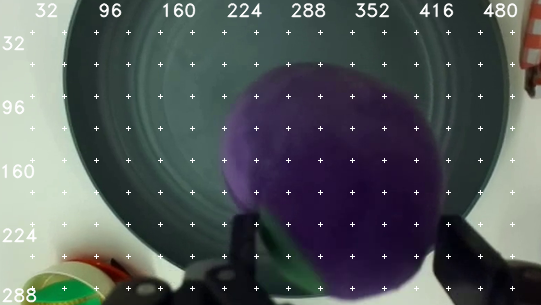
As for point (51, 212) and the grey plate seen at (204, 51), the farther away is point (51, 212).
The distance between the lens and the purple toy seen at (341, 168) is 144 millimeters.
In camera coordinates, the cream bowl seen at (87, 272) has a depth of 371 millimeters.
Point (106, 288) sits 366 millimeters from the camera.
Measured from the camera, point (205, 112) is 332 millimeters away.
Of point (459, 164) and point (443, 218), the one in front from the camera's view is point (443, 218).
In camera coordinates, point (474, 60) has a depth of 275 millimeters.
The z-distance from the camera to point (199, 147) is 342 millimeters.
